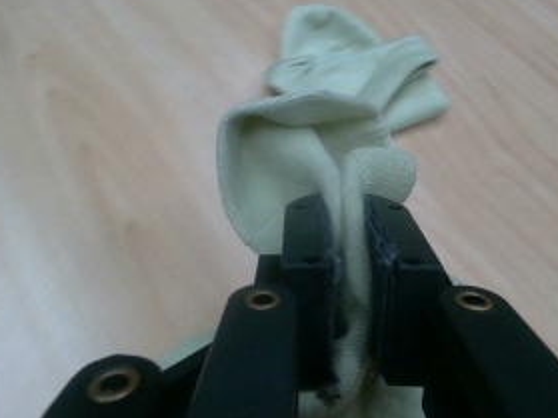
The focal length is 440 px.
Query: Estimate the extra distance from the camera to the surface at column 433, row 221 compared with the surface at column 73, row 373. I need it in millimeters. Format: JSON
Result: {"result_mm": 50}
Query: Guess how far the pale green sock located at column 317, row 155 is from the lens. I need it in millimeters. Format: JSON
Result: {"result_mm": 106}
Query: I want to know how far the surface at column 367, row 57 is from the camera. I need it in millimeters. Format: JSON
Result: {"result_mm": 235}
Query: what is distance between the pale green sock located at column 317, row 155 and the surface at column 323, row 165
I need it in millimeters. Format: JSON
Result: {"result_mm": 3}
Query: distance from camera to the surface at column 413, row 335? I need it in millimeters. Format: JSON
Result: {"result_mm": 76}
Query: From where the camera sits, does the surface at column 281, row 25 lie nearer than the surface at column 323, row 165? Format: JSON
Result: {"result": false}
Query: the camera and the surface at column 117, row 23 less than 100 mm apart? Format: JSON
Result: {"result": false}
